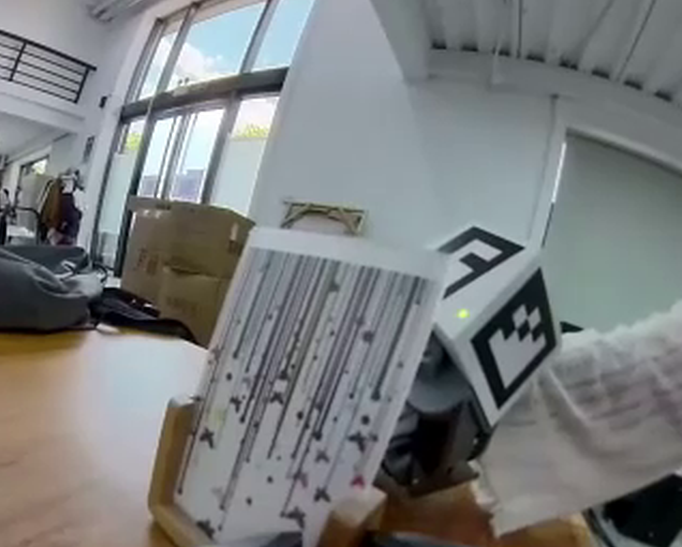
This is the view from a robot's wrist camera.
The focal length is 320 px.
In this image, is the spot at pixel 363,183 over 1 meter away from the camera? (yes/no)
Yes
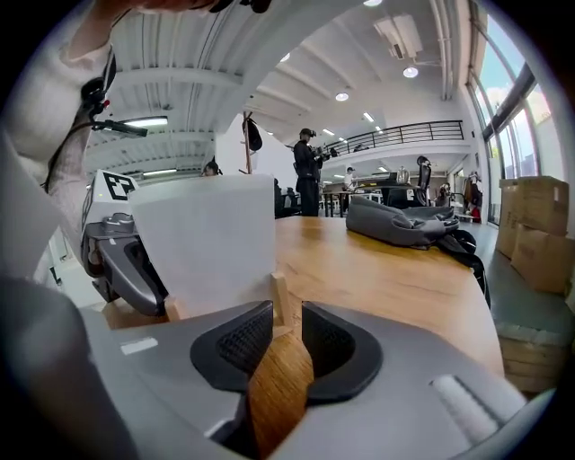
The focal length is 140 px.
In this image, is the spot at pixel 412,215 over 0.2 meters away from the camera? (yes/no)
Yes
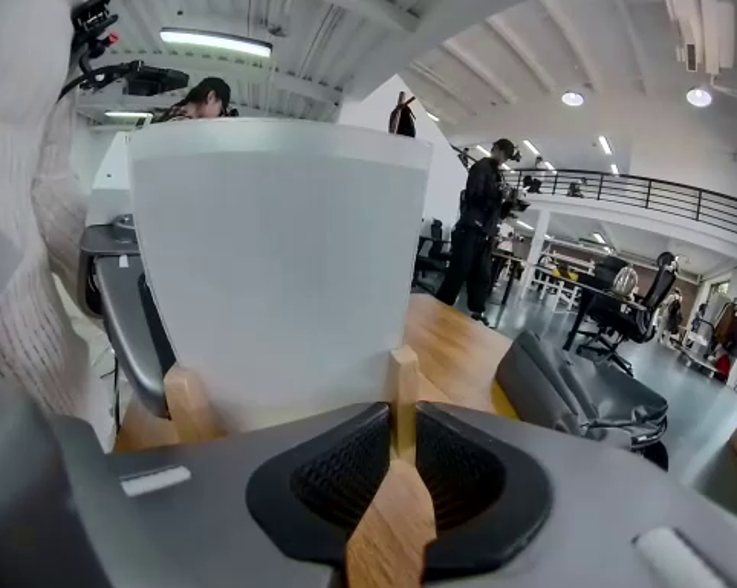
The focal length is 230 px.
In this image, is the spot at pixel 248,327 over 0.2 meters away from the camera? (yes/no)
No
